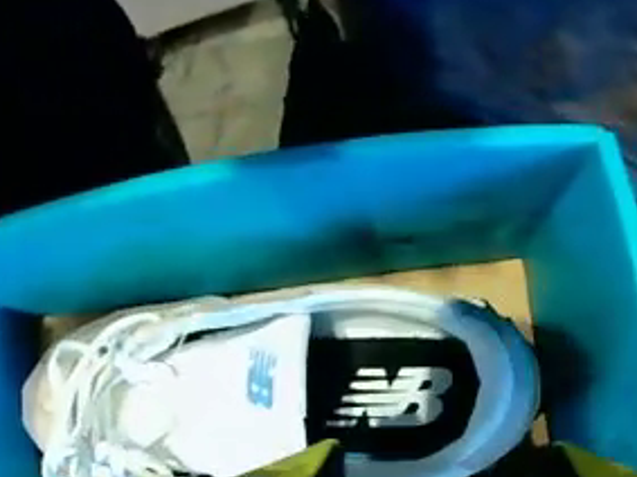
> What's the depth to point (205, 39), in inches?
about 57.6 inches
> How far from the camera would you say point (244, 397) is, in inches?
about 6.7 inches
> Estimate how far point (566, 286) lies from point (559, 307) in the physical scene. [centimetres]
about 1.6 centimetres
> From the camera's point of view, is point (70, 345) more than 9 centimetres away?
yes
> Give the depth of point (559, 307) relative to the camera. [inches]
about 7.8 inches
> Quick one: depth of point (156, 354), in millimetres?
about 196 millimetres
